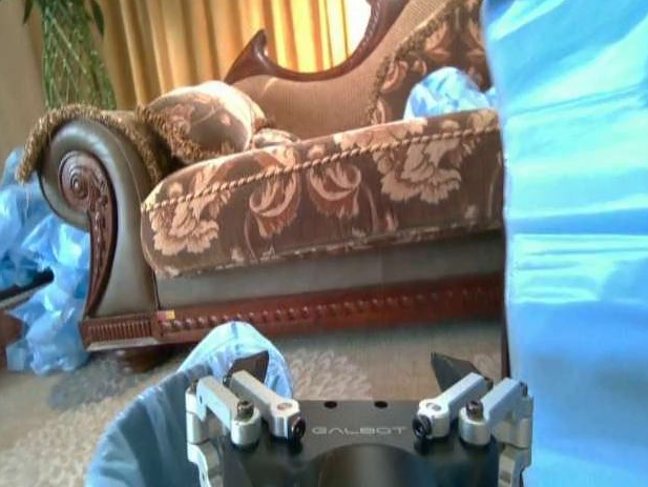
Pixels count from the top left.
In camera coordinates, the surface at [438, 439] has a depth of 12 cm.
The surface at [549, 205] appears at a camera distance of 19 cm.
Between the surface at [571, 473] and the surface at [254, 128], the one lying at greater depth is the surface at [254, 128].
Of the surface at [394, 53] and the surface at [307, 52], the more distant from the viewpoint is the surface at [307, 52].
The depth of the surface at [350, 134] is 87 cm.
